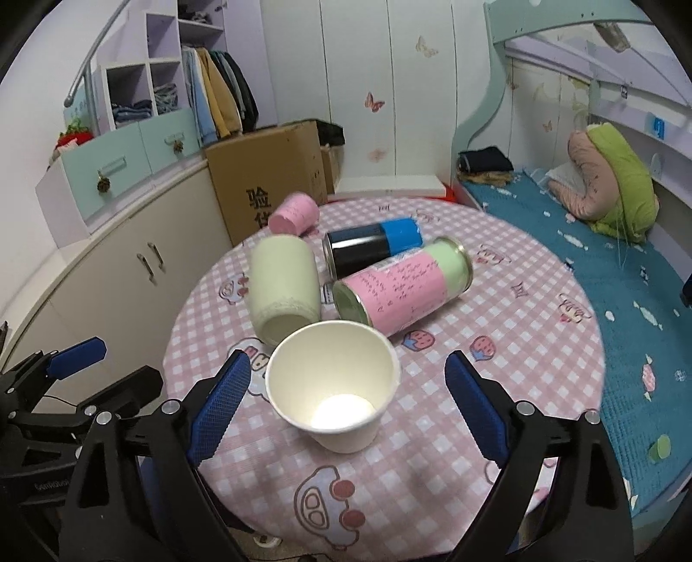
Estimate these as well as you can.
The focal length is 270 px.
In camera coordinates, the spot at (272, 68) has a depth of 122.0 cm.
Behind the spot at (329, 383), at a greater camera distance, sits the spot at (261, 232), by 30.1 cm.
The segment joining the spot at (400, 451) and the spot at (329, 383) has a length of 7.9 cm.
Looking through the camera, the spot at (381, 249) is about 29.3 cm away.
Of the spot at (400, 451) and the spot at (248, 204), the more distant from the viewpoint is the spot at (248, 204).
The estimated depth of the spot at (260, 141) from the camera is 90.2 cm.
